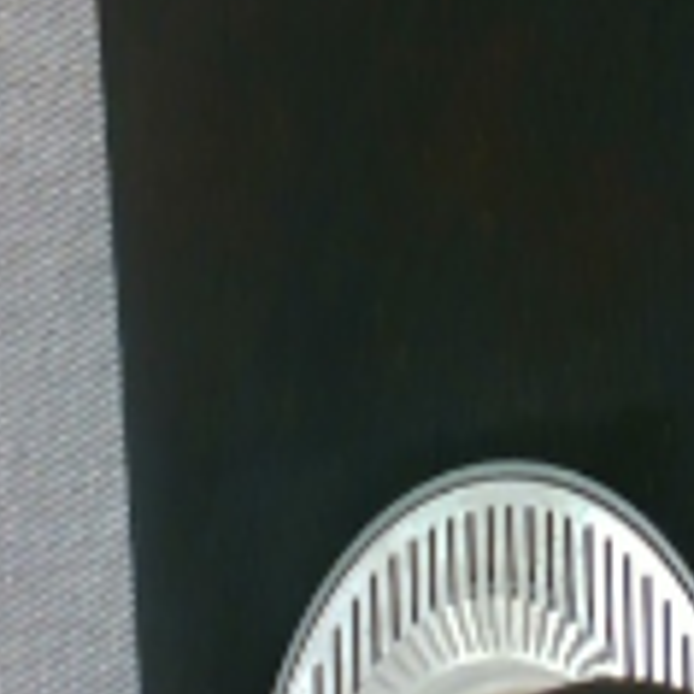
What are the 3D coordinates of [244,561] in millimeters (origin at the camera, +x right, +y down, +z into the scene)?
(-31, 43, 441)

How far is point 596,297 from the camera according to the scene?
0.440 m

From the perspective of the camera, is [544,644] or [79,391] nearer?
[544,644]

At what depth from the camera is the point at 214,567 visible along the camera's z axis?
1.446ft

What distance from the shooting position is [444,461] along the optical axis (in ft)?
1.444

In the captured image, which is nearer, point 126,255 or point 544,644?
point 544,644

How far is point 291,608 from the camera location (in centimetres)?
44.0

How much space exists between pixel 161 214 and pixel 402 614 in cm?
11.0

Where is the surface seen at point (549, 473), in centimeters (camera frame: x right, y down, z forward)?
(5.9, 2.5, 41.8)

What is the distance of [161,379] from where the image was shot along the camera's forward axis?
0.442 metres

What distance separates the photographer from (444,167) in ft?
1.449

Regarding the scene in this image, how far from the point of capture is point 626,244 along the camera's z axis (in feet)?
1.444

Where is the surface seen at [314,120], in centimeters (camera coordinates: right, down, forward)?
(-1.0, -4.6, 44.2)

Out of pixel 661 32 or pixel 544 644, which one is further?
pixel 661 32

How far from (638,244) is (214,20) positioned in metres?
0.137

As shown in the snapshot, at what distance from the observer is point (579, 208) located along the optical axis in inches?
17.34

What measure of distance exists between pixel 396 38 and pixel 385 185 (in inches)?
1.19

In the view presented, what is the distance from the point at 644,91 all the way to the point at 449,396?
0.087 metres

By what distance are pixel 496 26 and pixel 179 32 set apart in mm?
96

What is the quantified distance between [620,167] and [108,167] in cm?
15.5

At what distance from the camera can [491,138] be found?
44.1 cm
